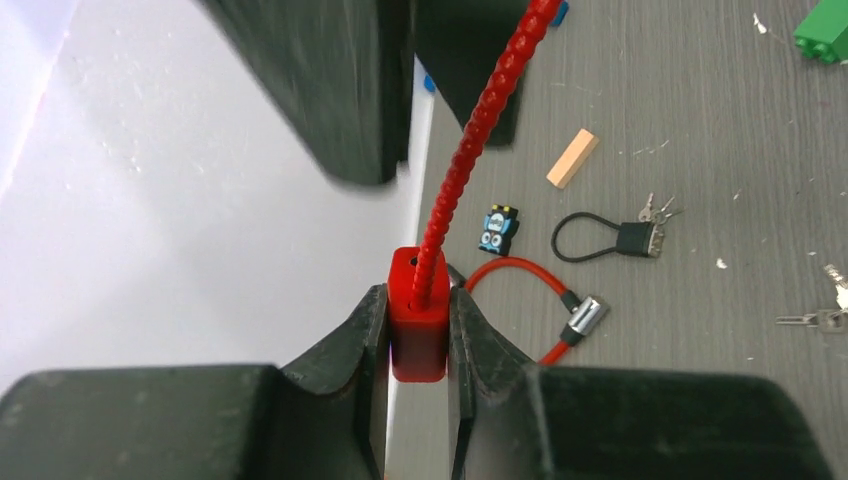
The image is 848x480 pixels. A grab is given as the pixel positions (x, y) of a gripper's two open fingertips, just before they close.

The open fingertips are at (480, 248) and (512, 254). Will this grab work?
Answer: Yes

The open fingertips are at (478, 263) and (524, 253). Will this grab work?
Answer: No

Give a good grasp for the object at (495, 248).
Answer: [[494, 261], [514, 201]]

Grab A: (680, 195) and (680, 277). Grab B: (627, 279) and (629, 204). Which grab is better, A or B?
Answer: B

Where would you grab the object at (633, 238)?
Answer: [[624, 266], [631, 215]]

